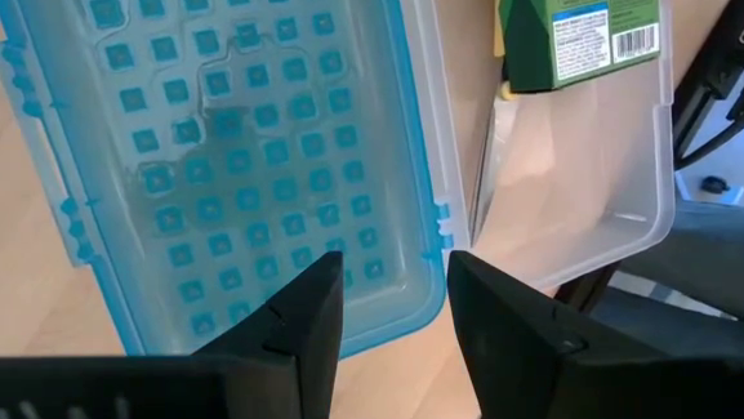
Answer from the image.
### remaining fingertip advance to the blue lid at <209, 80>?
89 mm.

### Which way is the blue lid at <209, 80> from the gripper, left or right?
Left.

